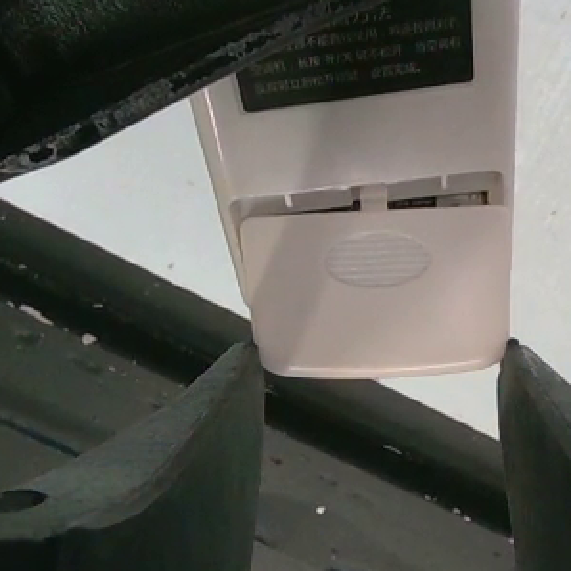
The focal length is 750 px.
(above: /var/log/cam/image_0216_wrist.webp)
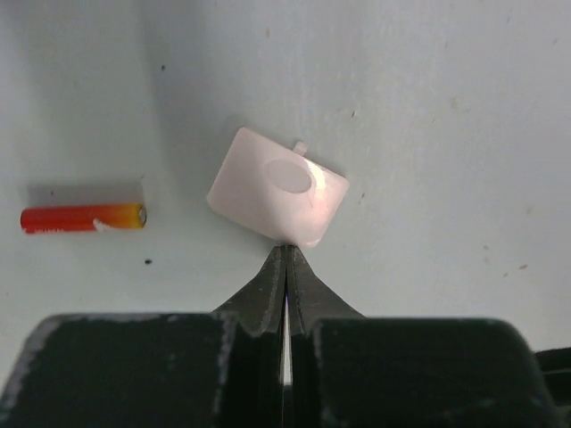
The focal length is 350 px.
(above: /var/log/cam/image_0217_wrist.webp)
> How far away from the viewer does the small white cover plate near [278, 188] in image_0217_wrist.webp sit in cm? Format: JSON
{"answer_cm": 14}
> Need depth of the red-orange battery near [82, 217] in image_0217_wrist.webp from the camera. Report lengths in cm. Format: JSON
{"answer_cm": 13}
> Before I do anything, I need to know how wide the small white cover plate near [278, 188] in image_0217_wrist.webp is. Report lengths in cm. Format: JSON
{"answer_cm": 5}
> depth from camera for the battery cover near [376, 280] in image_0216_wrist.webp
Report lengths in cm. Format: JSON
{"answer_cm": 14}
